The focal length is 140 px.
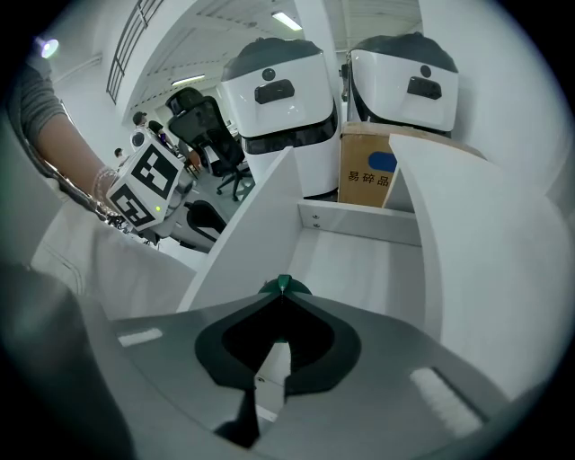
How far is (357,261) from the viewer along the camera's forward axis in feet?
0.817

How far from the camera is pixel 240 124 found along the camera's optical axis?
0.568 m

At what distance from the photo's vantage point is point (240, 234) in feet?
0.427

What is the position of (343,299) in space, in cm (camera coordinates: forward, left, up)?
(21.9, -10.7, -13.5)

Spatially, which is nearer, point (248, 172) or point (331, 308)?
point (331, 308)

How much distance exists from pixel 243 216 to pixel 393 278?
28.3 centimetres

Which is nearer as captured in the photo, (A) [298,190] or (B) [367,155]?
(A) [298,190]

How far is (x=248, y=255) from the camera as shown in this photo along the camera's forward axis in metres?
0.148

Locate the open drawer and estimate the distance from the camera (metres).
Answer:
(359, 270), 0.238 metres

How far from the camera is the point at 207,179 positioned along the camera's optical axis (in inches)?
81.16

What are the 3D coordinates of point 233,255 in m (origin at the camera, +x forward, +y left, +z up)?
(0.124, 0.050, -0.029)

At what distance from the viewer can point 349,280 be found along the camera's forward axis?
0.770 ft

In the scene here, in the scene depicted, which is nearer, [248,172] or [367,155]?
[367,155]

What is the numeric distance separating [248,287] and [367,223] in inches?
9.16

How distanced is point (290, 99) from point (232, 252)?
65.7 cm

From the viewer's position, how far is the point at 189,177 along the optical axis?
16.1 cm

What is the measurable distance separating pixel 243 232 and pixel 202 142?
1284mm

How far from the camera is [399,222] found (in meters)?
0.202
